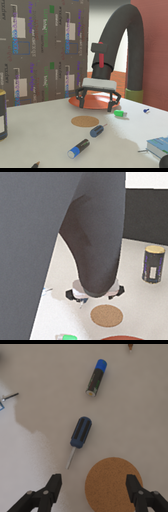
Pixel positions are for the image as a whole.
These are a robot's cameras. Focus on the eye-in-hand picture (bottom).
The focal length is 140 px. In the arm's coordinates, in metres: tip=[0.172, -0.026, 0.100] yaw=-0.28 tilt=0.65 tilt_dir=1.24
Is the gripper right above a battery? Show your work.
Battery: pixel (96, 378)
Spot straight below the gripper: (92, 476)
Error right in the image ≈ 0.001 m
Error up in the image ≈ 0.159 m
Image right, in the arm's axes = (cos(yaw), sin(yaw)) = (cos(-0.28), sin(-0.28)) = (0.961, -0.276)
Image up, in the arm's axes = (-sin(yaw), cos(yaw)) = (0.276, 0.961)
Move = error right × image right + error up × image up = 0.001 × (0.961, -0.276) + 0.159 × (0.276, 0.961) = (0.045, 0.153) m
Target = tip + move = (0.172, -0.026) + (0.045, 0.153) = (0.217, 0.127) m
Distance to move = √(0.045² + 0.153²) = 0.159 m
Lined up (within 0.02 m)? 0.159 ≥ 0.02, so no
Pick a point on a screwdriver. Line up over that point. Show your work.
Screwdriver: pixel (79, 436)
Spot straight below the gripper: (92, 476)
Error right in the image ≈ -0.023 m
Error up in the image ≈ 0.057 m
Image right, in the arm's axes = (cos(yaw), sin(yaw)) = (cos(-0.28), sin(-0.28)) = (0.961, -0.276)
Image up, in the arm's axes = (-sin(yaw), cos(yaw)) = (0.276, 0.961)
Move = error right × image right + error up × image up = -0.023 × (0.961, -0.276) + 0.057 × (0.276, 0.961) = (-0.006, 0.061) m
Target = tip + move = (0.172, -0.026) + (-0.006, 0.061) = (0.166, 0.035) m
Distance to move = √((-0.006)² + 0.061²) = 0.061 m
Lined up to begin with (within 0.02 m)? 0.061 ≥ 0.02, so no
